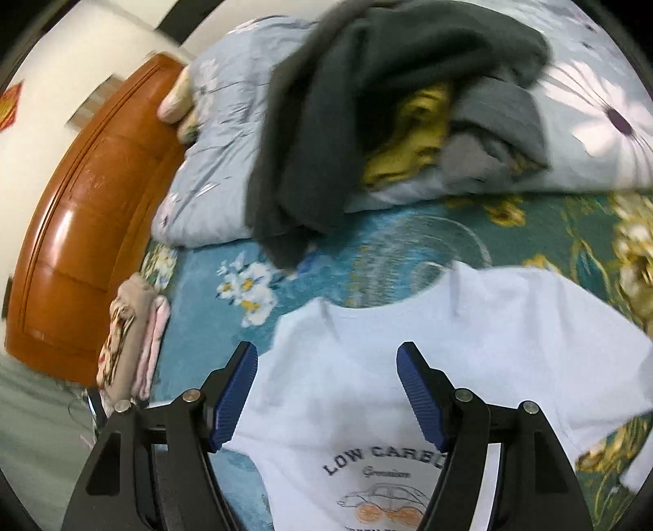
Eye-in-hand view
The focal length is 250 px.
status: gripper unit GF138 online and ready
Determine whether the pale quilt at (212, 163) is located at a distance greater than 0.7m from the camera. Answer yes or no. no
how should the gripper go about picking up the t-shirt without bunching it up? pinch it gently by the fabric at the shoulders and lift slowly so it stays flat.
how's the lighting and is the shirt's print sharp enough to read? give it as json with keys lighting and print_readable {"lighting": "bright enough to see clearly", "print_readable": true}
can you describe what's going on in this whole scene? a white t-shirt with a car print is spread out on a bed with a teal floral cover, right in front of two black gripper fingers. behind it there's a folded pale blue flowered quilt with dark grey and mustard-coloured clothes piled on top. a brown headboard and a small stack of folded fabric are off to the left.
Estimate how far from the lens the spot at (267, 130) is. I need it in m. 0.188m
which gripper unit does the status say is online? unit GF138
